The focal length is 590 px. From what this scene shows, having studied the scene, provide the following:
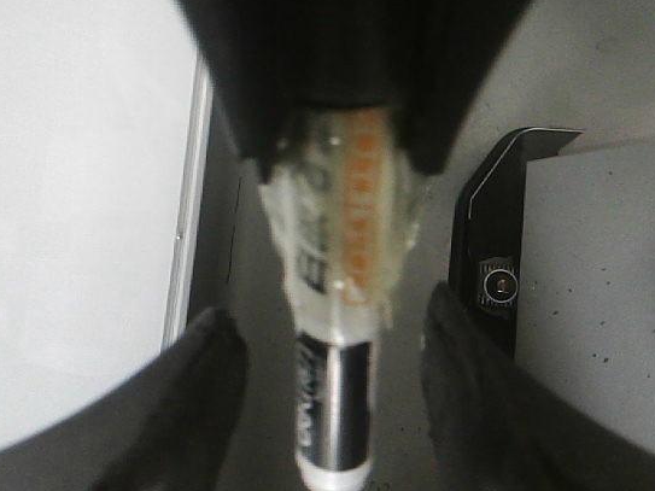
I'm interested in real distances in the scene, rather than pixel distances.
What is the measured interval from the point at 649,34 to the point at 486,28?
1.196 m

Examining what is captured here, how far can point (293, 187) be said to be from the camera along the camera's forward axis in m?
0.078

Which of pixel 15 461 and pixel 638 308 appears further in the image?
pixel 638 308

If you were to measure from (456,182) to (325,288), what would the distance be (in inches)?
40.20

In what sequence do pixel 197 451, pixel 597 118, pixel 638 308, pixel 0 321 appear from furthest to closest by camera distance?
pixel 597 118, pixel 638 308, pixel 0 321, pixel 197 451

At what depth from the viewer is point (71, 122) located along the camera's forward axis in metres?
0.358

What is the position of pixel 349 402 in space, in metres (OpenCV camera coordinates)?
(0.004, 0.026, 0.098)

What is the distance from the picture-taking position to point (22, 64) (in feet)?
1.094

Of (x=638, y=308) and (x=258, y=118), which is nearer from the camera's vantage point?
(x=258, y=118)

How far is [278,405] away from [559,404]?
1.046 meters

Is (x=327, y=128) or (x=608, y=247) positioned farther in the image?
(x=608, y=247)

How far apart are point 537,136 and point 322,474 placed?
2.980 feet

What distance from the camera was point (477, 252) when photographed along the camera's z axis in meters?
0.945

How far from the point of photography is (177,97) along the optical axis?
1.378 feet

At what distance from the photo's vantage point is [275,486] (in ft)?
3.540

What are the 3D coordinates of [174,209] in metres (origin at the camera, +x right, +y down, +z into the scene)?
(-0.109, -0.026, 0.422)

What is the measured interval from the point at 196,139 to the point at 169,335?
0.467ft

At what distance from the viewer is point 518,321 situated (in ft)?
2.770

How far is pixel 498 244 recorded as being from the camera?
36.12 inches

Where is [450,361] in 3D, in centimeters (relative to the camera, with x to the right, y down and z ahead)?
(2.1, 1.9, 10.0)

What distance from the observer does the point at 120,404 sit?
0.081 m

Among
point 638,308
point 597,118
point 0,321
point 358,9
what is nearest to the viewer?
point 358,9

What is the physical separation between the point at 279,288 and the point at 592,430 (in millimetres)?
1032
